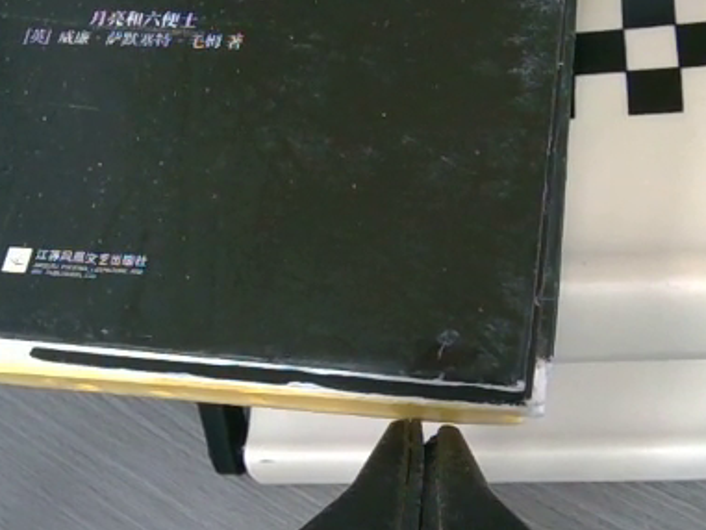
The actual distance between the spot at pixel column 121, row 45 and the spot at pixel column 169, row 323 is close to 6 centimeters.
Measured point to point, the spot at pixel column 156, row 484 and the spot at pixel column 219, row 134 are 31 centimeters apart.
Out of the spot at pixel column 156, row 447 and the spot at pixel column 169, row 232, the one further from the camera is the spot at pixel column 156, row 447.
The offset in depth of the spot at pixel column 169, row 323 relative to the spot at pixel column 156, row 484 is -29 centimeters.
